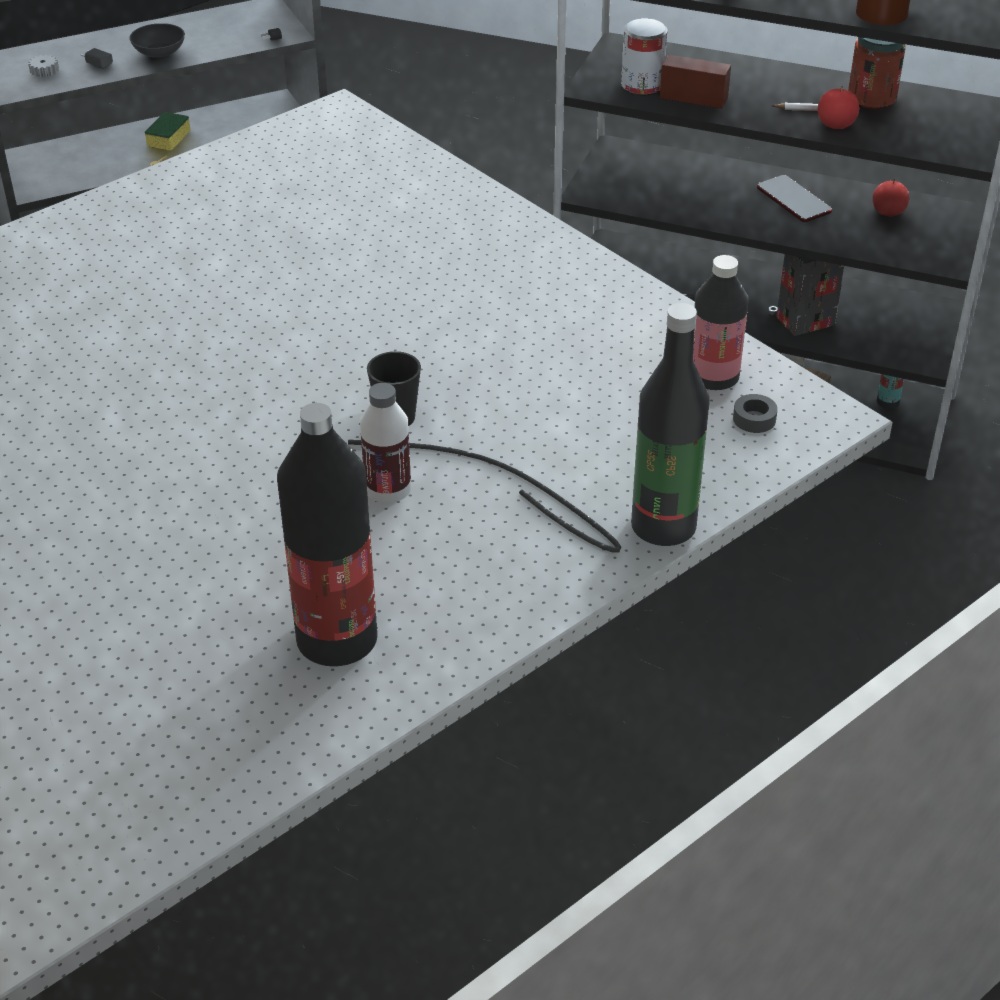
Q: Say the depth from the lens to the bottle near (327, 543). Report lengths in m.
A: 1.68 metres.
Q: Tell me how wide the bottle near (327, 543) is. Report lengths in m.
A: 0.08 metres.
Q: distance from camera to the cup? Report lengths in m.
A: 2.10 metres.
